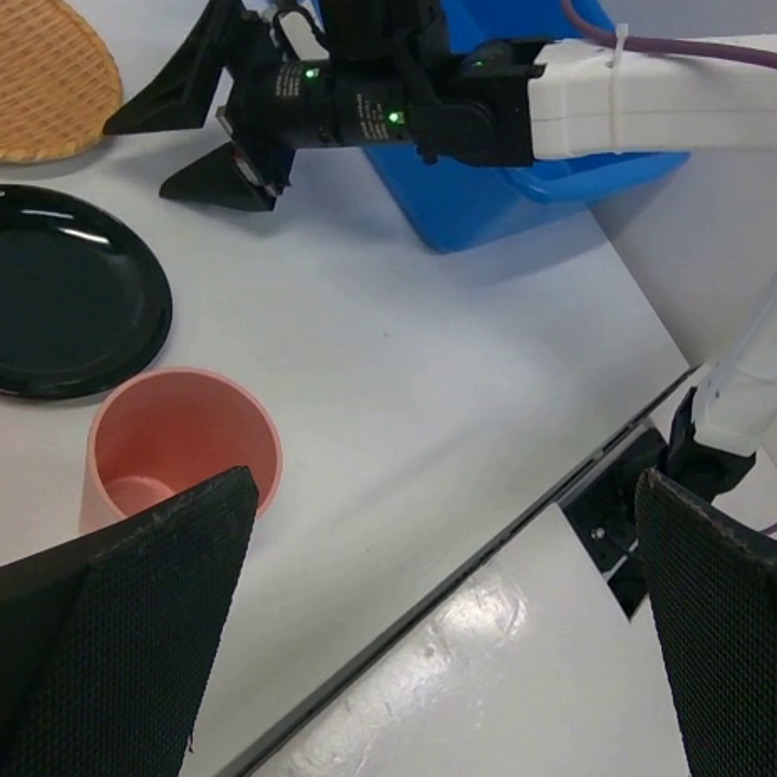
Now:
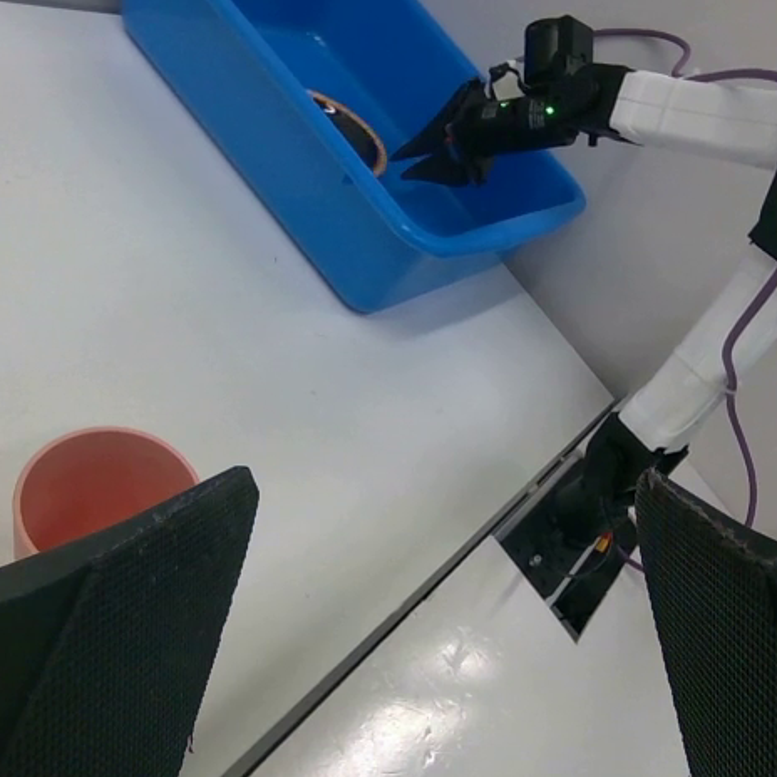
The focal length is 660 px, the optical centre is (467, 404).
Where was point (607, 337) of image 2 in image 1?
[689, 300]
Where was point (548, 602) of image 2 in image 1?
[605, 577]
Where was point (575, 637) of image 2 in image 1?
[628, 614]
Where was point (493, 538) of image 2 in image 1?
[555, 505]
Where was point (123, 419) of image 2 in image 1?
[192, 349]
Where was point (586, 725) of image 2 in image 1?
[631, 706]
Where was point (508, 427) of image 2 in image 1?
[579, 389]
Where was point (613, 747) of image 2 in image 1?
[655, 730]
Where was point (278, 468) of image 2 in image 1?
[345, 413]
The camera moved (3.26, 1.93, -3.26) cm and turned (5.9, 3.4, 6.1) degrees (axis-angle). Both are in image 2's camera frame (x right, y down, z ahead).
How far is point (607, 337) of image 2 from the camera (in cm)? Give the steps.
In image 1: (689, 300)
Lens distortion: small
Without the rotation = (689, 300) rotated by (-5.9, -3.4, -6.1) degrees = (636, 350)
Shift in x = 636 - 607 = 29 px
Pixels from centre = 636 - 467 = 169 px
Depth = (focal length · move right - pixels from centre · move ahead) / shift = (660 · 3.26 - 169 · (-3.26)) / 29 = (2151.6 - (-550.94)) / 29 = 2702.54 / 29 = 93.2 cm
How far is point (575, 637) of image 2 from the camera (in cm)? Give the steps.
In image 1: (628, 614)
Lens distortion: small
Without the rotation = (628, 614) rotated by (-5.9, -3.4, -6.1) degrees = (618, 671)
Shift in x = 618 - 575 = 43 px
Pixels from centre = 618 - 467 = 151 px
Depth = (focal length · move right - pixels from centre · move ahead) / shift = (660 · 3.26 - 151 · (-3.26)) / 43 = (2151.6 - (-492.26)) / 43 = 2643.86 / 43 = 61.5 cm
